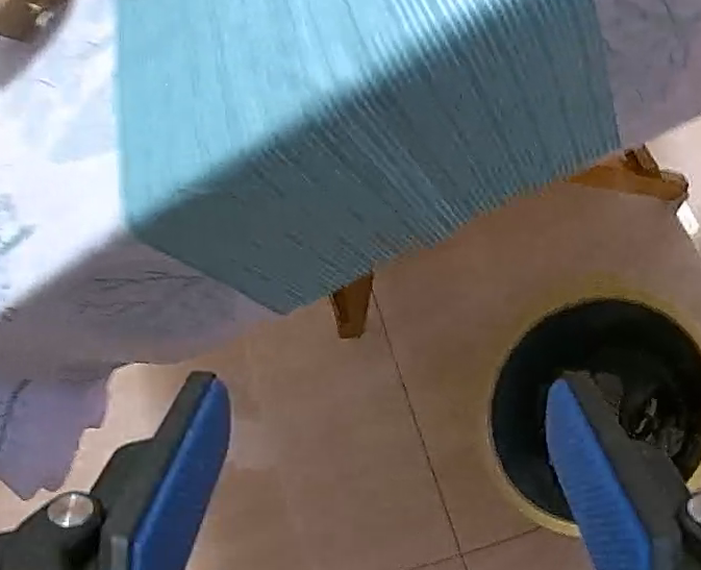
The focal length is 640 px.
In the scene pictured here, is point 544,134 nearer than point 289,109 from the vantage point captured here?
No

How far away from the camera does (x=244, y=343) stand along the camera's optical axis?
103.2 centimetres

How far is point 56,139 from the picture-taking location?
1.089 feet

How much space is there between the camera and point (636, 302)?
543 mm

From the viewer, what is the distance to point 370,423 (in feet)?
2.956

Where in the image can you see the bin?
(656, 361)

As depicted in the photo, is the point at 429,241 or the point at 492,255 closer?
the point at 429,241

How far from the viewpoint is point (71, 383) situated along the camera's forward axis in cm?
44.0

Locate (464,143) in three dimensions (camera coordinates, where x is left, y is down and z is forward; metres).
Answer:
(-0.052, -0.065, 0.284)

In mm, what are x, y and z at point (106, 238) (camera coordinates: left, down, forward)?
(116, -20, 288)

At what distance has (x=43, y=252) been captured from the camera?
1.012 ft

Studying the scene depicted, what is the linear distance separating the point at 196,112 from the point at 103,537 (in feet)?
0.781

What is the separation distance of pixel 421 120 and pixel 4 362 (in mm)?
287

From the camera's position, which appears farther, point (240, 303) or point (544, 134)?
point (240, 303)

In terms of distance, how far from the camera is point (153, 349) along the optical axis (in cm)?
38.1

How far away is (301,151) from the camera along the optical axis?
0.263m

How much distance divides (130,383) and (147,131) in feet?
2.998

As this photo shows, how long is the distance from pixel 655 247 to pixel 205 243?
65.6 cm
